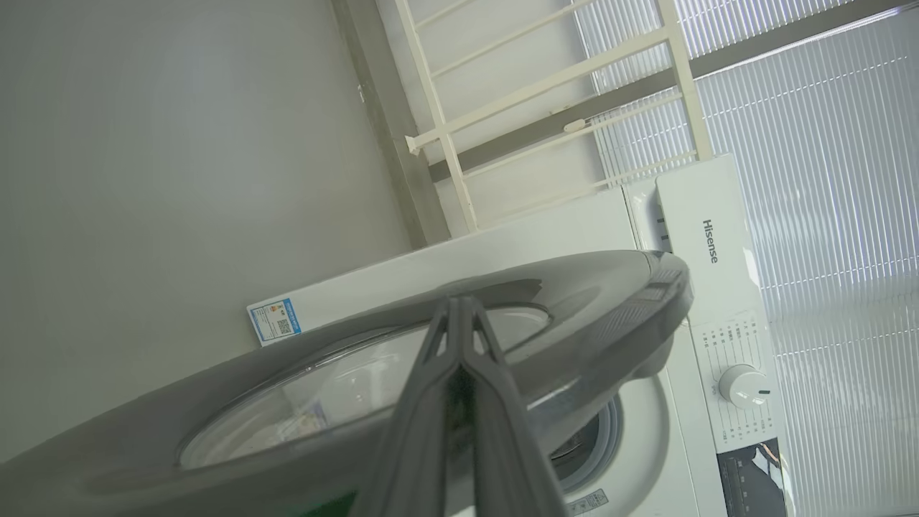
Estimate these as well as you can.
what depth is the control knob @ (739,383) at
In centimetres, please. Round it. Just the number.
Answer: 45
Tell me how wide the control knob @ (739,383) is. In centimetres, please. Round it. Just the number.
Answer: 6
